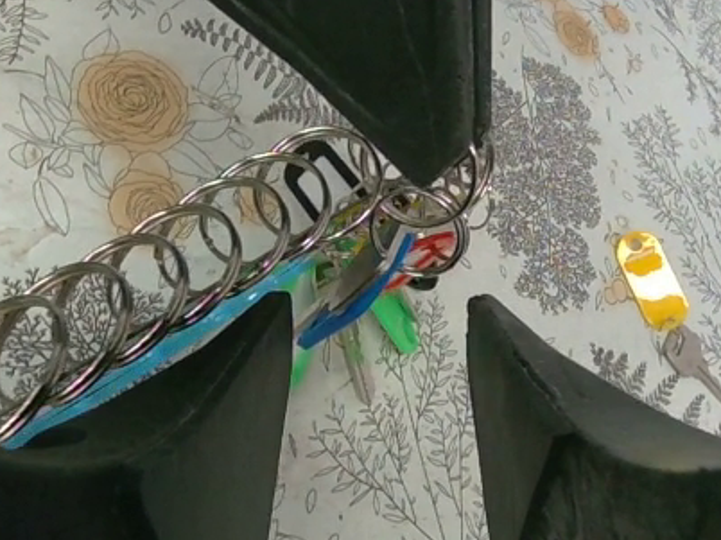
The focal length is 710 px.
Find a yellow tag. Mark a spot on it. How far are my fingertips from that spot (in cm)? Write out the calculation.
Where the fingertips would meet: at (377, 313), depth ≈ 14.9 cm
Yellow tag: at (651, 280), depth ≈ 33.5 cm
Forward = object depth - fingertip depth = 33.5 - 14.9 = 18.6 cm
Right of the fingertips ≈ 13.0 cm
Down from the fingertips ≈ 0.8 cm
Distance = sqrt(forward^2 + right^2 + down^2) = sqrt(18.6^2 + 13.0^2 + 0.8^2) = 22.7 cm
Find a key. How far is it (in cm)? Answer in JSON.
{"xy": [684, 343], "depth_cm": 33.3}
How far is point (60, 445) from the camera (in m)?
0.07
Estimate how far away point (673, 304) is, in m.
0.33
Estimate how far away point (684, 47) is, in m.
0.42
